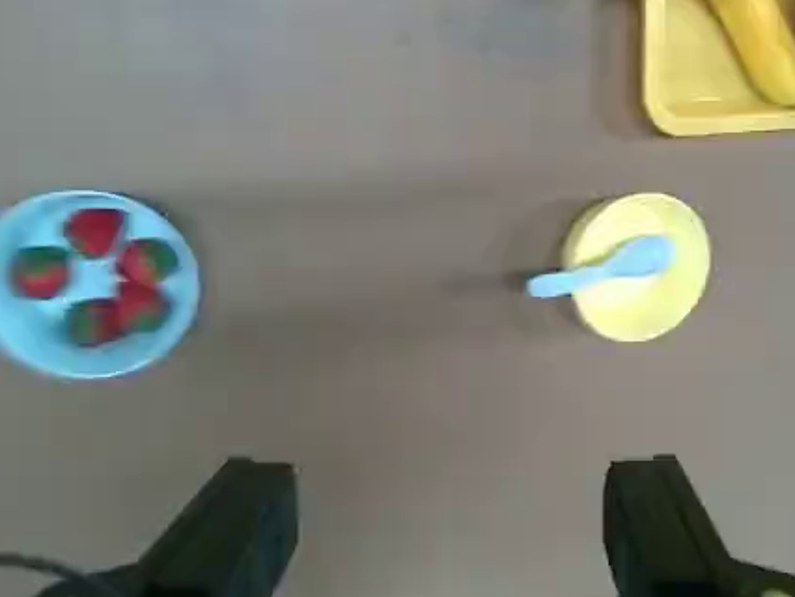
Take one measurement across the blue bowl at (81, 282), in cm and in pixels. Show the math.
Physical size ≈ 11.7 cm
Edges: (83, 191), (83, 377)
Size in pixels = 377 - 191 = 186 px
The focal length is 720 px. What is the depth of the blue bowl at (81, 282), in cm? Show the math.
Depth = focal length · physical size / size in pixels = 720 · 11.7 / 186 = 45.3 cm
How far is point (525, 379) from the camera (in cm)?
60.2
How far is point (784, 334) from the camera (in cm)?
68.3
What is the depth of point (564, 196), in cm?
57.6
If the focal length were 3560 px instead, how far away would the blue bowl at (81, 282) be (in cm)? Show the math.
Depth = focal length · physical size / size in pixels = 3560 · 11.7 / 186 = 223.9 cm
